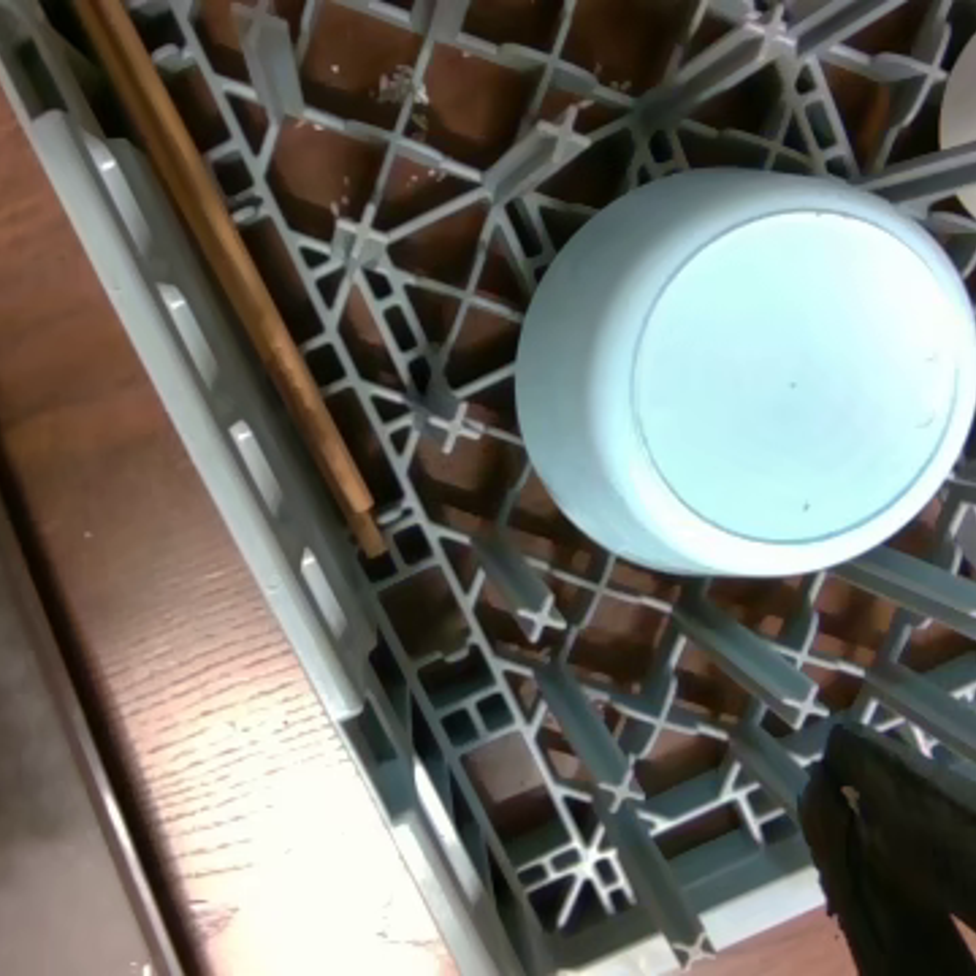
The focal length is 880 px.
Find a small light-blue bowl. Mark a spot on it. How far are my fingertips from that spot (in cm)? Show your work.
Where the fingertips would meet: at (358, 807), depth ≈ 9.5 cm
Small light-blue bowl: at (744, 375), depth ≈ 21.2 cm
Ahead = object depth - fingertip depth = 21.2 - 9.5 = 11.7 cm
Right of the fingertips ≈ 9.3 cm
Down from the fingertips ≈ -6.1 cm
Distance = √(ahead² + right² + down²) = √(11.7² + 9.3² + (-6.1)²) = 16.1 cm
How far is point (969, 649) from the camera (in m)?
0.32
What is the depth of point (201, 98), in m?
0.28
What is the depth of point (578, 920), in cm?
32.5
